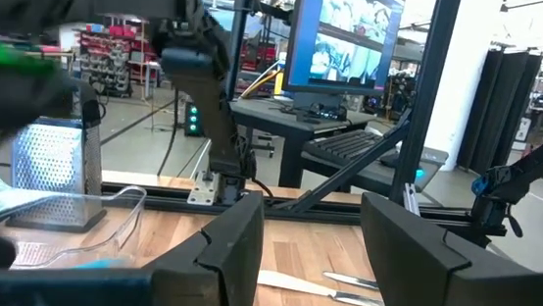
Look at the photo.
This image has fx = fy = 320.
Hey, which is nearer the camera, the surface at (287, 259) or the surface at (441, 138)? the surface at (287, 259)
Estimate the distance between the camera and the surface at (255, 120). 101.1 centimeters
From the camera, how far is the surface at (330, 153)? 88.0 centimeters
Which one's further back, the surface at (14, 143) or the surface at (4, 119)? the surface at (14, 143)
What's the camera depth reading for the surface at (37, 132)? 49.6 centimeters
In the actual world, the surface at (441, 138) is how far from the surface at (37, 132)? 383.7 centimeters
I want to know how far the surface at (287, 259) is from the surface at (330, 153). 41.6 centimeters
